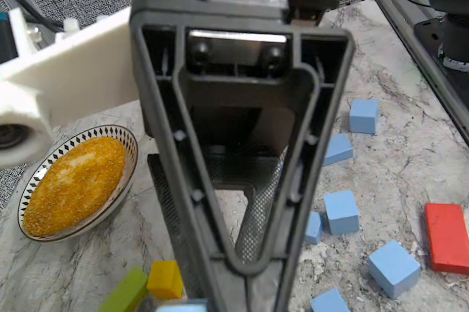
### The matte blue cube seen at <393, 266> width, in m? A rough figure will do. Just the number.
0.04

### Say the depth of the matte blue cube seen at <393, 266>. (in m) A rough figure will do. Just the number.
0.29

